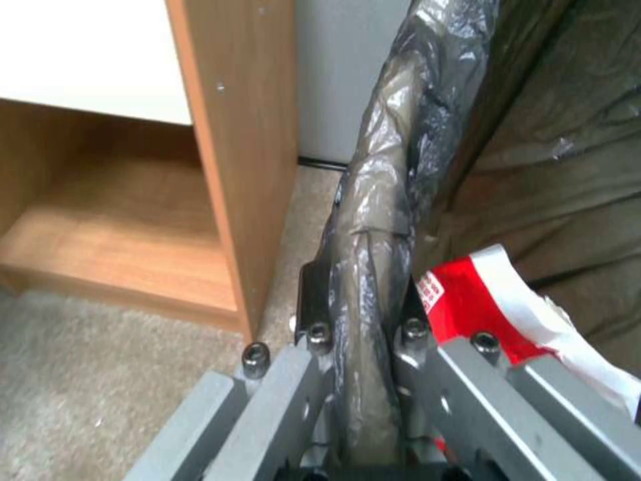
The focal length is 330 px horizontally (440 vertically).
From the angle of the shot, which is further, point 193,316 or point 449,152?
point 193,316

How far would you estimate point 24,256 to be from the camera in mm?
451

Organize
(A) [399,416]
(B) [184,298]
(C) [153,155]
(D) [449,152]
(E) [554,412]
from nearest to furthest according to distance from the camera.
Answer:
(E) [554,412]
(A) [399,416]
(D) [449,152]
(B) [184,298]
(C) [153,155]

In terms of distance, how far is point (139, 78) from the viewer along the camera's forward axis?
0.743ft

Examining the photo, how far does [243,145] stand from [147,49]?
14.6 cm

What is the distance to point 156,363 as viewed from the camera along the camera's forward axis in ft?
1.502

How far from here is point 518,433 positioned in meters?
0.068

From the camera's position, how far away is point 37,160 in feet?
1.656

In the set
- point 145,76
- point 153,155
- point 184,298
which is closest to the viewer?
point 145,76

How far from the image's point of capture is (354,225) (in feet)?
0.361

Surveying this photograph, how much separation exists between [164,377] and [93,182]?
0.274 meters

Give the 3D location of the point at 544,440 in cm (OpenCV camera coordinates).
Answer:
(4.6, 3.0, 6.6)

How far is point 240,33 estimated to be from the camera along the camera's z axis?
0.316 m

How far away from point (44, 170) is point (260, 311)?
0.391 meters

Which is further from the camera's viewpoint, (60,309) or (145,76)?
(60,309)

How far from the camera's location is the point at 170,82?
0.747 feet

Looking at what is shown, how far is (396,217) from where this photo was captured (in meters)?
0.112

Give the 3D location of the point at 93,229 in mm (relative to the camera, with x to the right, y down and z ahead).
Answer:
(-337, -14, 478)

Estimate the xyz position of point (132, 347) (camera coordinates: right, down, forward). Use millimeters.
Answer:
(-271, 115, 467)

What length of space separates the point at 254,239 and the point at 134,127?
360 mm

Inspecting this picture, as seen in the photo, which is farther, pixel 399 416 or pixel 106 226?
pixel 106 226

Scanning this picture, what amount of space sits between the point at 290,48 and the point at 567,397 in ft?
1.678
